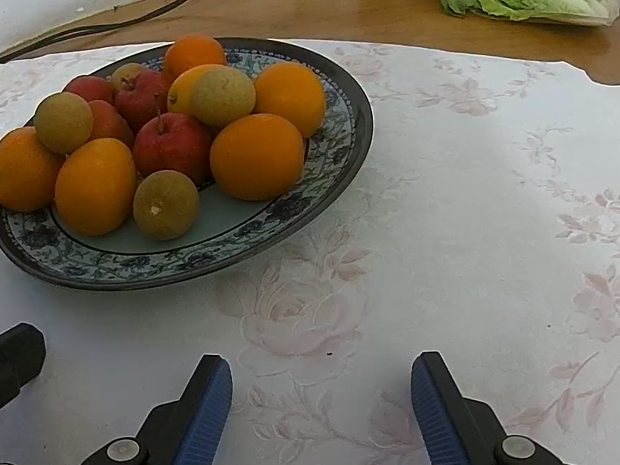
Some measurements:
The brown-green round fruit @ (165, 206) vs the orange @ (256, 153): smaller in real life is the brown-green round fruit.
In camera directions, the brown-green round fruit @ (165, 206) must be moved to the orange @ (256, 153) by 30mm to the right, 18mm up and 4mm forward.
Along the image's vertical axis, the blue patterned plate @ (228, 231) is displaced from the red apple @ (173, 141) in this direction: down.
